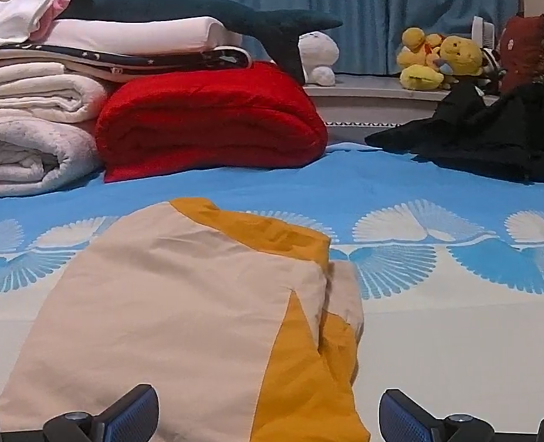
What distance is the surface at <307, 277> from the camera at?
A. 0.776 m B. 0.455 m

B. 0.455 m

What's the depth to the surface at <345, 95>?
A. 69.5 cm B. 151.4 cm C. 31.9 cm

B. 151.4 cm

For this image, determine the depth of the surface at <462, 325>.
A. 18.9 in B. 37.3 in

A. 18.9 in

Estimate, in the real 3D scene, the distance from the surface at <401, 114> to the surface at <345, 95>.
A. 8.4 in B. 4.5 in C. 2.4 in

A. 8.4 in

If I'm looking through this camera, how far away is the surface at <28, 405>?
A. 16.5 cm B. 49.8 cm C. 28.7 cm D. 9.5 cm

C. 28.7 cm

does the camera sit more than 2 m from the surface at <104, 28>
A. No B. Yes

A. No

